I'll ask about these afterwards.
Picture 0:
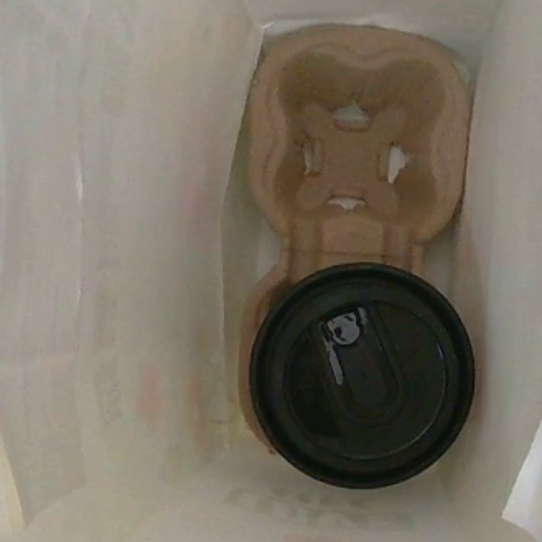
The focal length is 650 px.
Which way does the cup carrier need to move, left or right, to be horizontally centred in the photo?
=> Left.
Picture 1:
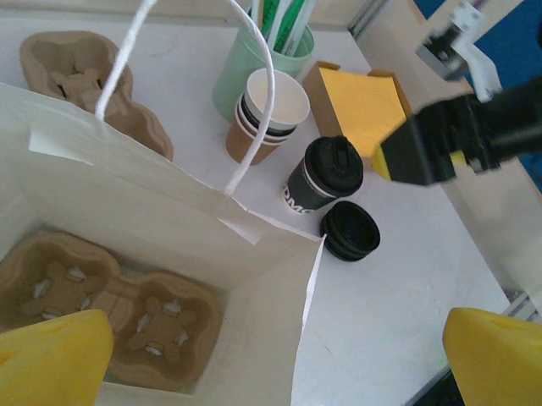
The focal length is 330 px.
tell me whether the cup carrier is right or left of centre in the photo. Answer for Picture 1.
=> Left.
